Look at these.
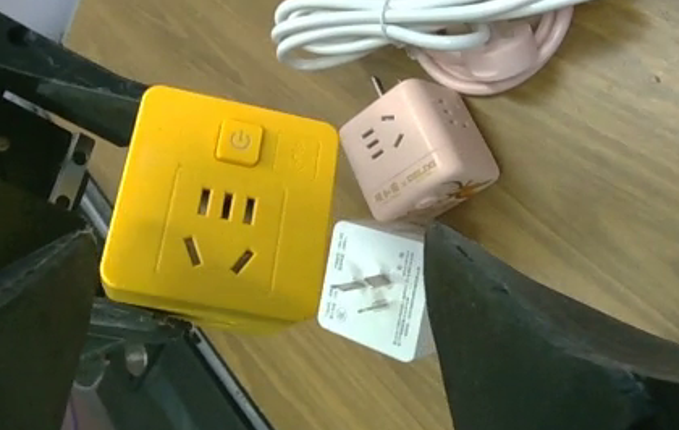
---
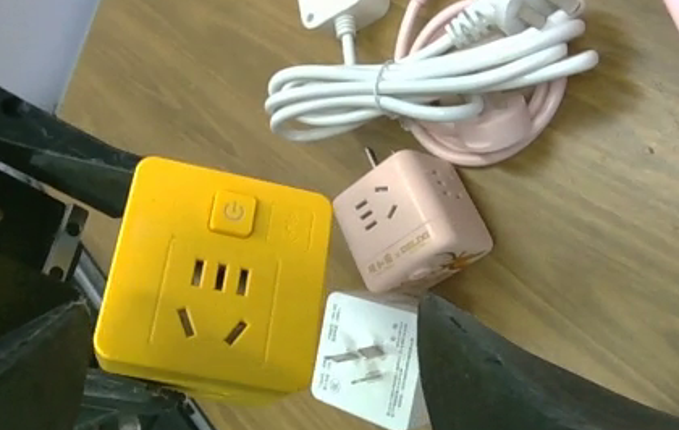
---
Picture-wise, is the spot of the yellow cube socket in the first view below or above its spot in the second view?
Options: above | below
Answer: above
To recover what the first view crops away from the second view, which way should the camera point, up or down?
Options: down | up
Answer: up
